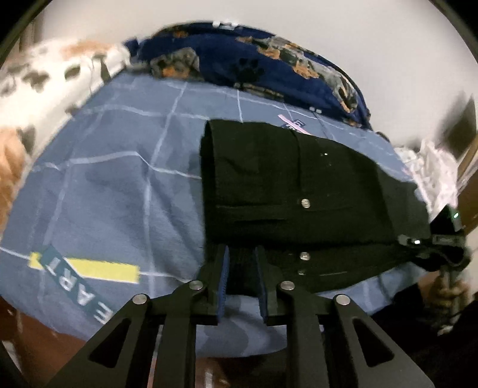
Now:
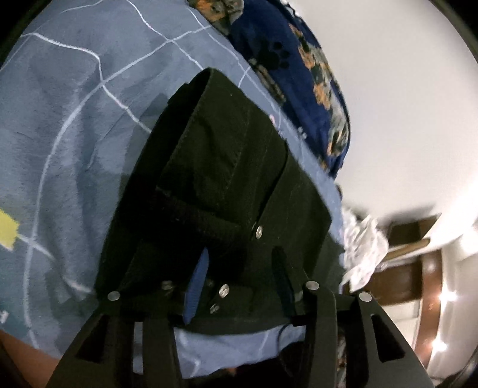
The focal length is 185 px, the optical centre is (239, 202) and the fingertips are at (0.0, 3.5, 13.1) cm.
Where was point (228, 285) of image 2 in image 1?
[305, 252]
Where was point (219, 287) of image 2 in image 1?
[299, 254]
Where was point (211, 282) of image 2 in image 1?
[290, 253]
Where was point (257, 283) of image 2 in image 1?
[333, 242]
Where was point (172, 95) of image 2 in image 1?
[199, 150]
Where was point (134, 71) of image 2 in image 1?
[165, 149]
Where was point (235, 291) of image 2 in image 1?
[316, 253]
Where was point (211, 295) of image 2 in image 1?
[297, 261]
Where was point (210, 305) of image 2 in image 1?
[297, 270]
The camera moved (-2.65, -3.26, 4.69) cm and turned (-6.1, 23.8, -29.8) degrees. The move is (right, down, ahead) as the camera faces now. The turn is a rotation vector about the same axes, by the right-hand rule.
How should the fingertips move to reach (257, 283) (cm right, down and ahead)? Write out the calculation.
In image 1: (333, 242)
Lens distortion: significant, but it mostly cancels in the depth
With the camera's turn undone = (333, 242) rotated by (6.1, -23.8, 29.8) degrees = (228, 238)
Shift in y = 238 − 283 = -45 px
Pixels from centre = 238 − 202 = 36 px
Depth = (focal length × move down − pixels from centre × move ahead) / shift = (185 × (-3.26) − 36 × 4.69) / (-45) = (-603.1 − 168.84) / (-45) = -771.94 / (-45) = 17.2 cm
Right of the camera ≈ 1.8 cm
Down from the camera ≈ 8.2 cm
From the fingertips = (right, down, depth) − fingertips = (1.8, 8.2, 17.2) − (0.0, 3.5, 13.1) = (1.8, 4.7, 4.1) cm
Would the fingertips close on that exact spot? no
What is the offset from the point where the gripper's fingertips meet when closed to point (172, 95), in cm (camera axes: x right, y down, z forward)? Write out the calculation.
In image 1: (199, 150)
Lens distortion: too large to triangulate
Estimated depth ≈ 13.1 cm
Right of the camera ≈ -5.8 cm
Down from the camera ≈ -9.1 cm
From the fingertips = (right, down, depth) − fingertips = (-5.8, -9.1, 13.1) − (0.0, 3.5, 13.1) = (-5.8, -12.6, 0.0) cm
Would the fingertips close on that exact spot? no
